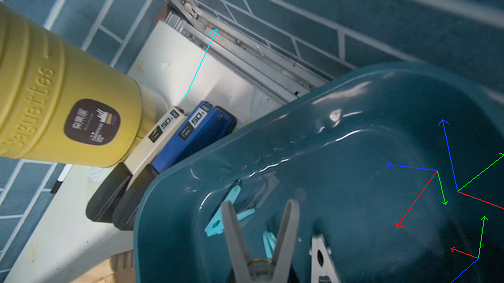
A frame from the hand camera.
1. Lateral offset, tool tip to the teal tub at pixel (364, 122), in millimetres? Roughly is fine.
87 millimetres right
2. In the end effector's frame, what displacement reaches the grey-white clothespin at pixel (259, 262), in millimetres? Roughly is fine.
0 millimetres right, 9 millimetres up, 5 millimetres back
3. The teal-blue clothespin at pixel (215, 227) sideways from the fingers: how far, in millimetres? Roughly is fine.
45 millimetres left
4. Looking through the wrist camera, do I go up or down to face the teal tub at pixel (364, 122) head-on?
Up
